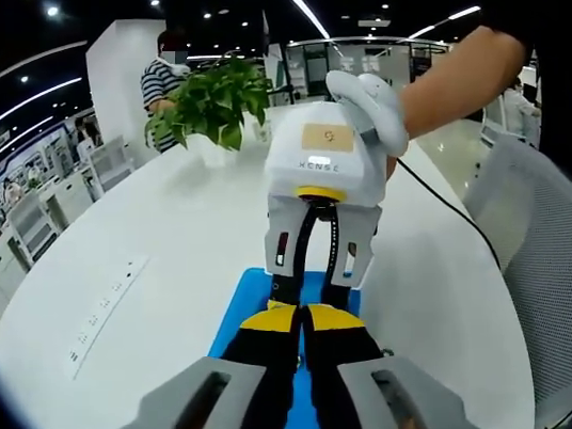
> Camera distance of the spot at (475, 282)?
20.6 cm.
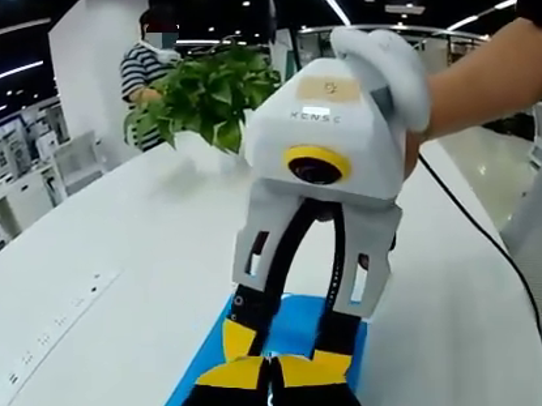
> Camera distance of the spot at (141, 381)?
20.8 cm.
